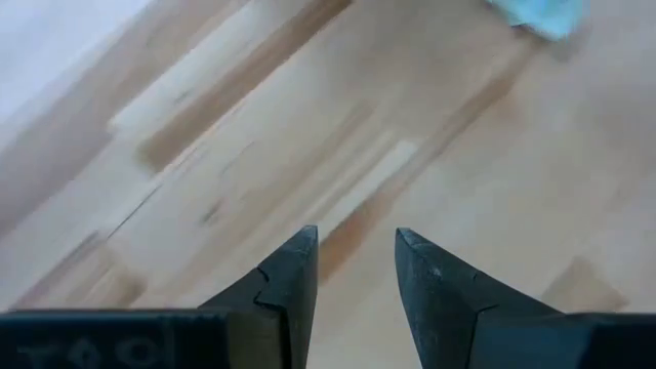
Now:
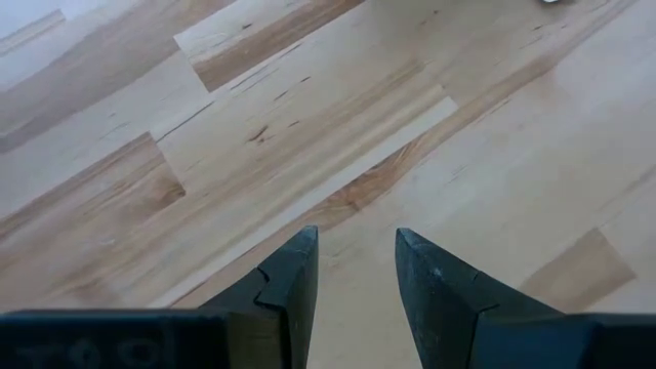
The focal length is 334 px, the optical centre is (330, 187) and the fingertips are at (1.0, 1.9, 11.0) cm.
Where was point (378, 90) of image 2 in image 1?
[332, 141]
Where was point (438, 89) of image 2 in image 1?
[392, 132]
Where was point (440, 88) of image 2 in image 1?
[394, 131]
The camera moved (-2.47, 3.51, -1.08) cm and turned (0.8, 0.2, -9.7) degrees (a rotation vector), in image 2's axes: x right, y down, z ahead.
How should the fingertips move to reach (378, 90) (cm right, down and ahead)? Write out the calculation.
Same point in image 1: (332, 141)
Lens distortion: small
With the camera's turn undone = (332, 141) rotated by (-0.8, -0.2, 9.7) degrees = (338, 147)
Shift in y = 147 − 90 = 57 px
Pixels from centre = 147 − 187 = -40 px
Depth = (focal length × move down − pixels from centre × move ahead) ÷ shift = (334 × 3.51 − (-40) × (-1.08)) ÷ 57 = (1172.34 − 43.2) ÷ 57 = 1129.14 ÷ 57 = 19.8 cm
Right of the camera = (x − centre x) × depth ÷ focal length = (378 − 330) × 19.8 ÷ 334 = 2.8 cm
Down from the camera = (y − centre y) × depth ÷ focal length = (90 − 187) × 19.8 ÷ 334 = -5.8 cm
Offset = (right, down, depth) − fingertips = (2.8, -5.8, 19.8) − (1.0, 1.9, 11.0) = (1.8, -7.7, 8.8) cm
Would the fingertips close on that exact spot? no
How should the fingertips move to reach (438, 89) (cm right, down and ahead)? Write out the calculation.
Same point in image 1: (392, 132)
Lens distortion: small
With the camera's turn undone = (392, 132) rotated by (-0.8, -0.2, 9.7) degrees = (399, 148)
Shift in y = 148 − 89 = 59 px
Pixels from centre = 148 − 187 = -39 px
Depth = (focal length × move down − pixels from centre × move ahead) ÷ shift = (334 × 3.51 − (-39) × (-1.08)) ÷ 59 = (1172.34 − 42.12) ÷ 59 = 1130.22 ÷ 59 = 19.2 cm
Right of the camera = (x − centre x) × depth ÷ focal length = (438 − 330) × 19.2 ÷ 334 = 6.2 cm
Down from the camera = (y − centre y) × depth ÷ focal length = (89 − 187) × 19.2 ÷ 334 = -5.6 cm
Offset = (right, down, depth) − fingertips = (6.2, -5.6, 19.2) − (1.0, 1.9, 11.0) = (5.2, -7.5, 8.2) cm
Would the fingertips close on that exact spot? no
